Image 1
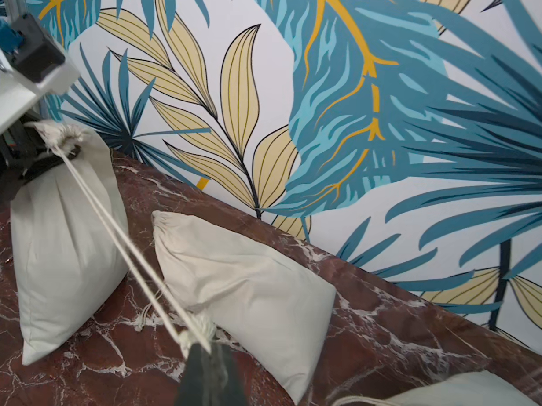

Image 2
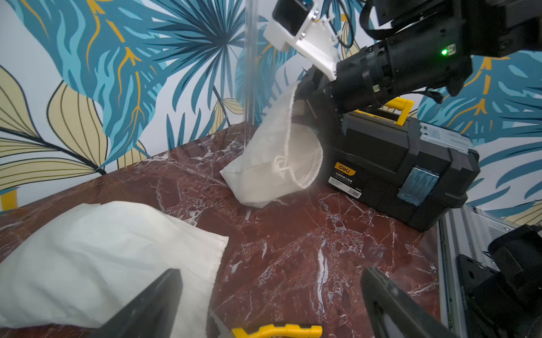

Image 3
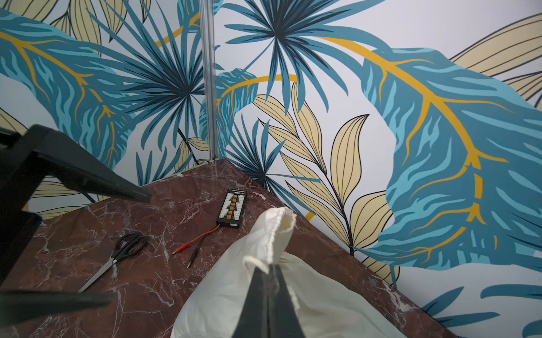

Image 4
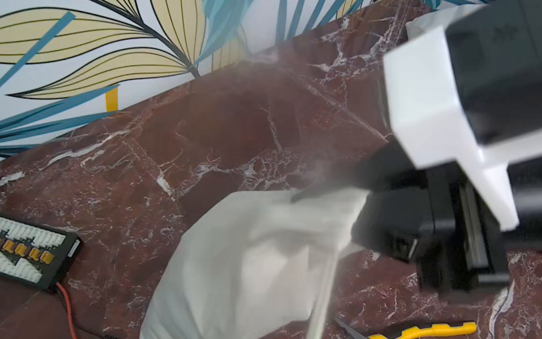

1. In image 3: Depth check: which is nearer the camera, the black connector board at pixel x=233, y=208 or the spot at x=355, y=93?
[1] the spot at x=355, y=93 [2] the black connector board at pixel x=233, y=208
1
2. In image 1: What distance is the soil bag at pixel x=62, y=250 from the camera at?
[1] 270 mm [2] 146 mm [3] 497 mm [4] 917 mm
1
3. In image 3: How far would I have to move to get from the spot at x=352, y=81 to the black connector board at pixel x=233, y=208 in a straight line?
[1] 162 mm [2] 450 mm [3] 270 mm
2
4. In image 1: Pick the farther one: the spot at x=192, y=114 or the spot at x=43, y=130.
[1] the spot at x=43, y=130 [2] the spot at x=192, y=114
2
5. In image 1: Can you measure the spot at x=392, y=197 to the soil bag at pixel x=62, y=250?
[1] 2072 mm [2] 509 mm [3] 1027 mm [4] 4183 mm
2
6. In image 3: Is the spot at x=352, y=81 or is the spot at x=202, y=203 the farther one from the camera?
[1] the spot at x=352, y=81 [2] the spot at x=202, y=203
2
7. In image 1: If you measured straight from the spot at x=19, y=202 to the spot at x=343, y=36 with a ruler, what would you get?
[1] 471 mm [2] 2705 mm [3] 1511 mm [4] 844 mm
1
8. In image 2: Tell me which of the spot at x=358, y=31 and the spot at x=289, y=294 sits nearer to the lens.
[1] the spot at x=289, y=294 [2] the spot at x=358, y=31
1
